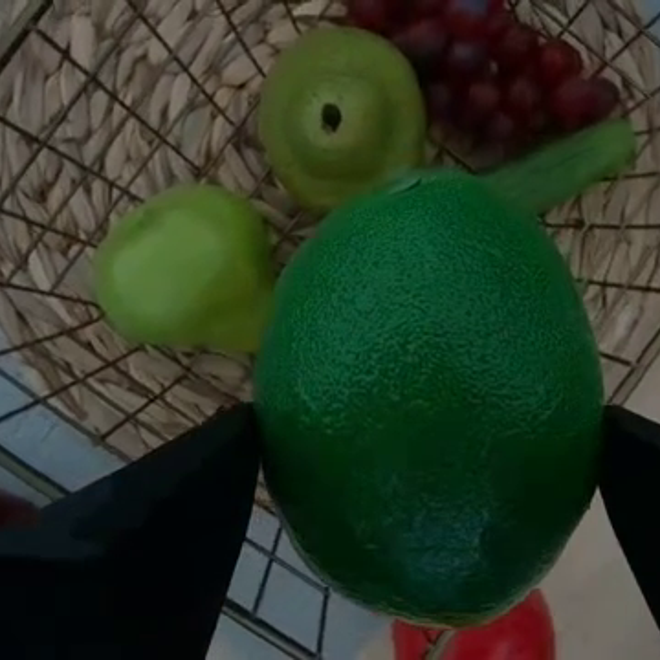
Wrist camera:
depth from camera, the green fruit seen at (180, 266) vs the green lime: farther
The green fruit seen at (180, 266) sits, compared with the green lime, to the left in the photo.
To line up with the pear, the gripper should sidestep left.
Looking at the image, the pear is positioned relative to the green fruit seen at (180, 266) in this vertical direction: up.
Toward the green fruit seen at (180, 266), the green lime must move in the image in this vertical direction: up.
